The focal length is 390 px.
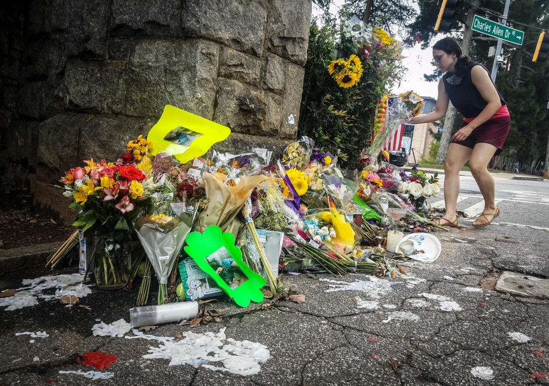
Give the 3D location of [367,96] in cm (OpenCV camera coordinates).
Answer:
(107, -112, 448)

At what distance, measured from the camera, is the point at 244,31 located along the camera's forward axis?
279cm

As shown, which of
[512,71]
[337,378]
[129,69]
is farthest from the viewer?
[512,71]

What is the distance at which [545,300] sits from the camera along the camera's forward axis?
2.13 m

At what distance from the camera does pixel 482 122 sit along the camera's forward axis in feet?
12.5

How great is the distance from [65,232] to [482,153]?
3867mm

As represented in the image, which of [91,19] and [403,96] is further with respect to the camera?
[403,96]

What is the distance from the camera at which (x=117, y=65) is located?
2744mm

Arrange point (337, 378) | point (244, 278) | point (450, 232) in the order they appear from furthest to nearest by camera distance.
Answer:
point (450, 232) > point (244, 278) > point (337, 378)

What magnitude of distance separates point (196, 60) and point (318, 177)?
1.30m

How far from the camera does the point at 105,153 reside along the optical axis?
8.68 feet

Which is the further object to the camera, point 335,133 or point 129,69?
point 335,133

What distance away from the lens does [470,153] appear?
4.21 metres

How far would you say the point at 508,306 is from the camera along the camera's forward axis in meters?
2.03

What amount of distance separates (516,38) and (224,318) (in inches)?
440

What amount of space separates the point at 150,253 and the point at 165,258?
78 millimetres

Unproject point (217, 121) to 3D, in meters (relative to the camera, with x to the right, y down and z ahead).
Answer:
(-0.40, -0.51, 2.74)

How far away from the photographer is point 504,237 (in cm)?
379

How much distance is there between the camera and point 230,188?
7.02 feet

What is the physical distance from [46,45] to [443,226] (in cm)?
417

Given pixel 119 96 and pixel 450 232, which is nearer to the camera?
pixel 119 96

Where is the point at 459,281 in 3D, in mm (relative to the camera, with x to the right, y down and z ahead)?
(1155, 553, 2418)

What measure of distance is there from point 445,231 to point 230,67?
2.74 meters
